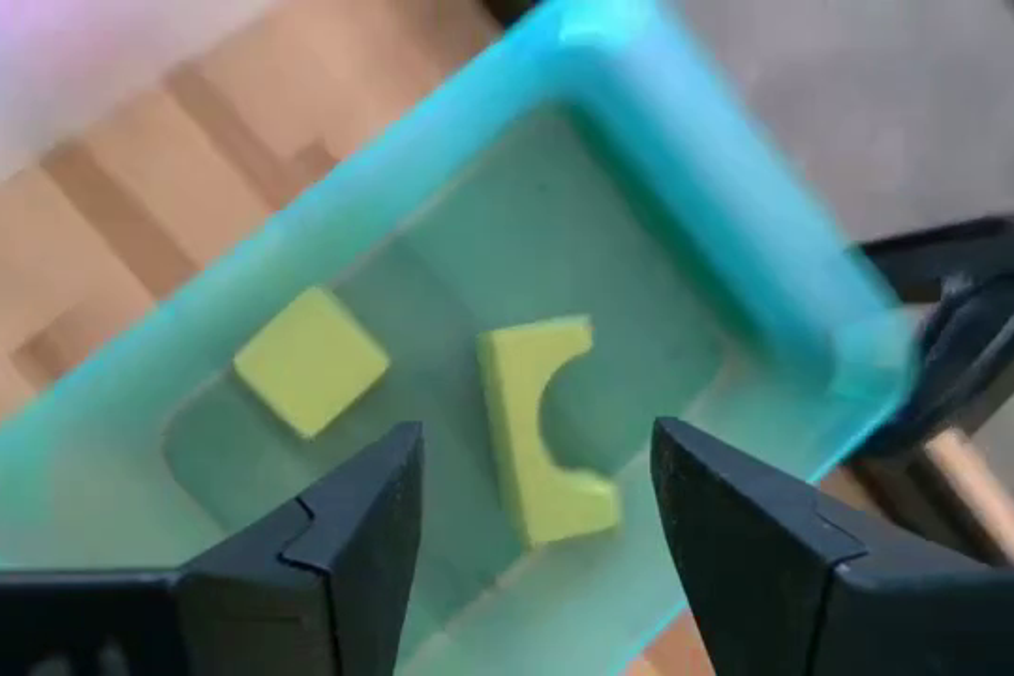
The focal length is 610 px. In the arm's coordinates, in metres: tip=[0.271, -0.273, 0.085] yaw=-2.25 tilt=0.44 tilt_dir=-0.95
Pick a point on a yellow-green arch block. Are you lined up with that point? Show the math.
Yellow-green arch block: at (536, 432)
Spot straight below the gripper: (493, 419)
Error right in the picture ≈ 0.011 m
Error up in the picture ≈ -0.004 m
Picture right, in the arm's axes = (cos(yaw), sin(yaw)) = (cos(-2.25), sin(-2.25)) = (-0.628, -0.778)
Picture up, in the arm's axes = (-sin(yaw), cos(yaw)) = (0.778, -0.628)
Move = error right × picture right + error up × picture up = 0.011 × (-0.628, -0.778) + (-0.004) × (0.778, -0.628) = (-0.010, -0.006) m
Goal = tip + move = (0.271, -0.273) + (-0.010, -0.006) = (0.261, -0.279) m
Distance to move = √((-0.010)² + (-0.006)²) = 0.012 m
Lined up (within 0.02 m)? 0.012 < 0.02, so yes
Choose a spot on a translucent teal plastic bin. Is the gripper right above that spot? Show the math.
Translucent teal plastic bin: at (436, 357)
Spot straight below the gripper: (493, 419)
Error right in the picture ≈ -0.016 m
Error up in the picture ≈ 0.019 m
Picture right, in the arm's axes = (cos(yaw), sin(yaw)) = (cos(-2.25), sin(-2.25)) = (-0.628, -0.778)
Picture up, in the arm's axes = (-sin(yaw), cos(yaw)) = (0.778, -0.628)
Move = error right × picture right + error up × picture up = -0.016 × (-0.628, -0.778) + 0.019 × (0.778, -0.628) = (0.025, 0.001) m
Goal = tip + move = (0.271, -0.273) + (0.025, 0.001) = (0.296, -0.272) m
Distance to move = √(0.025² + 0.001²) = 0.025 m
Lined up (within 0.02 m)? 0.025 ≥ 0.02, so no
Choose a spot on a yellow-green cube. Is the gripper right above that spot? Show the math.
Yellow-green cube: at (310, 361)
Spot straight below the gripper: (493, 419)
Error right in the picture ≈ -0.051 m
Error up in the picture ≈ 0.017 m
Picture right, in the arm's axes = (cos(yaw), sin(yaw)) = (cos(-2.25), sin(-2.25)) = (-0.628, -0.778)
Picture up, in the arm's axes = (-sin(yaw), cos(yaw)) = (0.778, -0.628)
Move = error right × picture right + error up × picture up = -0.051 × (-0.628, -0.778) + 0.017 × (0.778, -0.628) = (0.045, 0.029) m
Goal = tip + move = (0.271, -0.273) + (0.045, 0.029) = (0.316, -0.244) m
Distance to move = √(0.045² + 0.029²) = 0.054 m
Lined up (within 0.02 m)? 0.054 ≥ 0.02, so no
